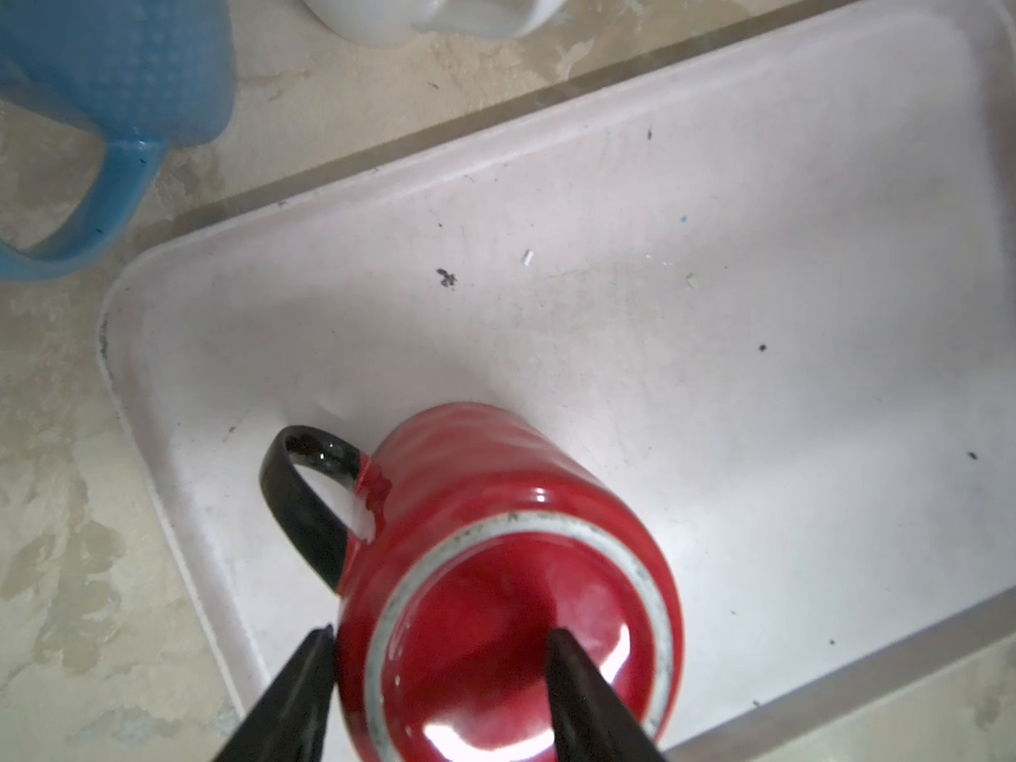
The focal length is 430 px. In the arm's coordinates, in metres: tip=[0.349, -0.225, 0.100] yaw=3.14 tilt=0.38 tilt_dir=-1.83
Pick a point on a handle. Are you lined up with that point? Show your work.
Handle: pixel (303, 501)
Going straight down, the gripper lands at: (446, 610)
Offset right in the image ≈ -0.035 m
Offset up in the image ≈ 0.018 m
Image right, in the arm's axes = (cos(yaw), sin(yaw)) = (cos(3.14), sin(3.14)) = (-1.000, 0.002)
Image up, in the arm's axes = (-sin(yaw), cos(yaw)) = (-0.002, -1.000)
Move = offset right × image right + offset up × image up = -0.035 × (-1.000, 0.002) + 0.018 × (-0.002, -1.000) = (0.035, -0.018) m
Goal = tip + move = (0.349, -0.225) + (0.035, -0.018) = (0.384, -0.243) m
Distance to move = √(0.035² + (-0.018)²) = 0.039 m
Lined up (within 0.02 m)? 0.039 ≥ 0.02, so no
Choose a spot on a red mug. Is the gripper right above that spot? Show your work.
Red mug: pixel (501, 551)
Going straight down, the gripper lands at: (446, 610)
Offset right in the image ≈ 0.011 m
Offset up in the image ≈ 0.016 m
Image right, in the arm's axes = (cos(yaw), sin(yaw)) = (cos(3.14), sin(3.14)) = (-1.000, 0.002)
Image up, in the arm's axes = (-sin(yaw), cos(yaw)) = (-0.002, -1.000)
Move = offset right × image right + offset up × image up = 0.011 × (-1.000, 0.002) + 0.016 × (-0.002, -1.000) = (-0.011, -0.016) m
Goal = tip + move = (0.349, -0.225) + (-0.011, -0.016) = (0.338, -0.241) m
Distance to move = √((-0.011)² + (-0.016)²) = 0.019 m
Lined up (within 0.02 m)? 0.019 < 0.02, so yes
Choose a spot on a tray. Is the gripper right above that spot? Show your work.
Tray: pixel (773, 326)
Going straight down, the gripper lands at: (446, 610)
Offset right in the image ≈ 0.140 m
Offset up in the image ≈ 0.057 m
Image right, in the arm's axes = (cos(yaw), sin(yaw)) = (cos(3.14), sin(3.14)) = (-1.000, 0.002)
Image up, in the arm's axes = (-sin(yaw), cos(yaw)) = (-0.002, -1.000)
Move = offset right × image right + offset up × image up = 0.140 × (-1.000, 0.002) + 0.057 × (-0.002, -1.000) = (-0.140, -0.057) m
Goal = tip + move = (0.349, -0.225) + (-0.140, -0.057) = (0.209, -0.282) m
Distance to move = √((-0.140)² + (-0.057)²) = 0.151 m
Lined up (within 0.02 m)? 0.151 ≥ 0.02, so no
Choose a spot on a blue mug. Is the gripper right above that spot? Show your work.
Blue mug: pixel (120, 67)
Going straight down, the gripper lands at: (446, 610)
Offset right in the image ≈ -0.070 m
Offset up in the image ≈ 0.114 m
Image right, in the arm's axes = (cos(yaw), sin(yaw)) = (cos(3.14), sin(3.14)) = (-1.000, 0.002)
Image up, in the arm's axes = (-sin(yaw), cos(yaw)) = (-0.002, -1.000)
Move = offset right × image right + offset up × image up = -0.070 × (-1.000, 0.002) + 0.114 × (-0.002, -1.000) = (0.070, -0.114) m
Goal = tip + move = (0.349, -0.225) + (0.070, -0.114) = (0.419, -0.339) m
Distance to move = √(0.070² + (-0.114)²) = 0.134 m
Lined up (within 0.02 m)? 0.134 ≥ 0.02, so no
